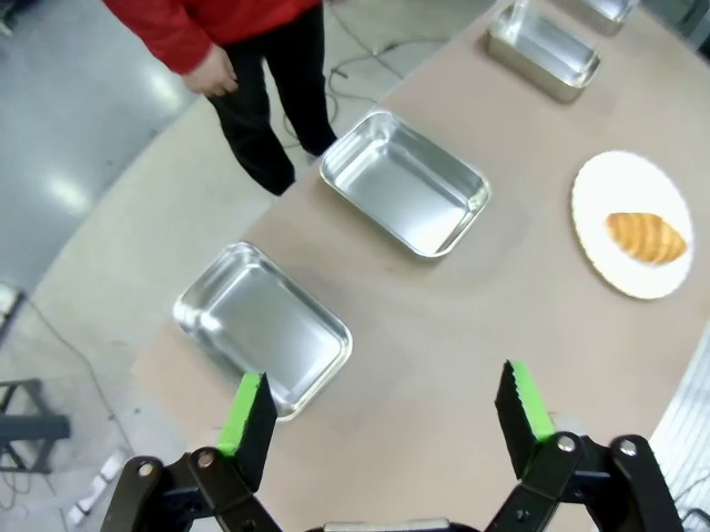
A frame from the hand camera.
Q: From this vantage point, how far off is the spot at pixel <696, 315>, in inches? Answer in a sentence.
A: The distance between the lens and the spot at pixel <696, 315> is 17.5 inches.
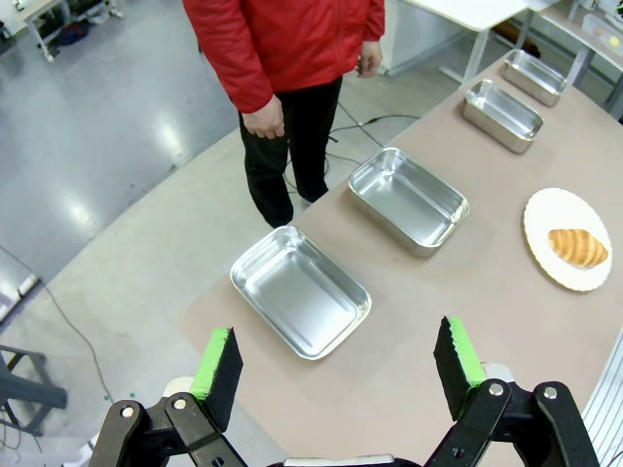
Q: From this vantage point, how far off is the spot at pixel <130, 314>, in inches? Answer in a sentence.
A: The distance between the lens and the spot at pixel <130, 314> is 56.3 inches.
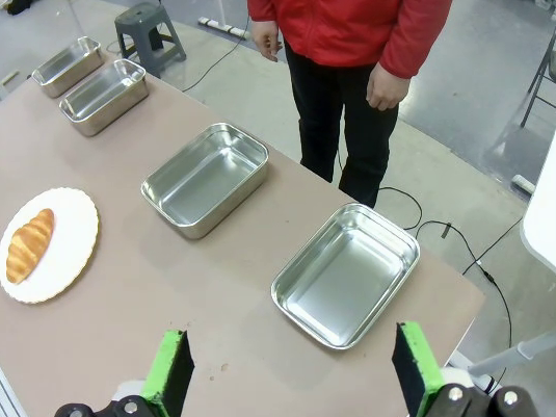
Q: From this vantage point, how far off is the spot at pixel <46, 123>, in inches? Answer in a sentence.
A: The distance between the lens and the spot at pixel <46, 123> is 29.7 inches.
